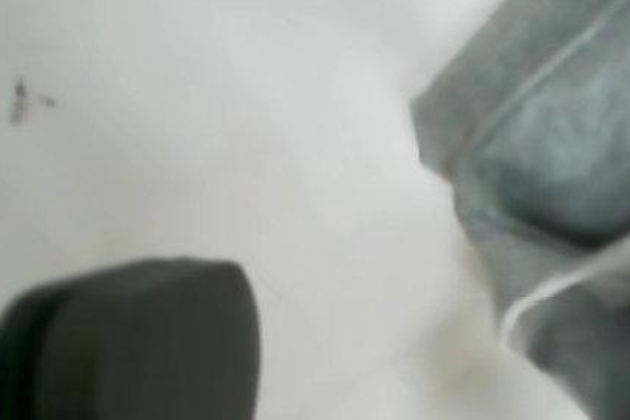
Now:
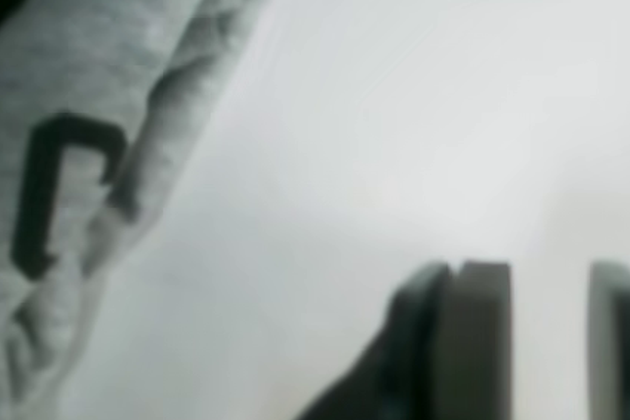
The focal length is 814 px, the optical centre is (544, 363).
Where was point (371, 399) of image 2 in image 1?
on the gripper
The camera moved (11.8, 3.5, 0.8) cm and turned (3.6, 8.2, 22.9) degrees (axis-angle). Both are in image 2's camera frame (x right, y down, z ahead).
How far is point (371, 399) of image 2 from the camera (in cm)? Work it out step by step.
In image 1: it moves with the camera, so can't triangulate
Depth by eye ≈ 8.9 cm
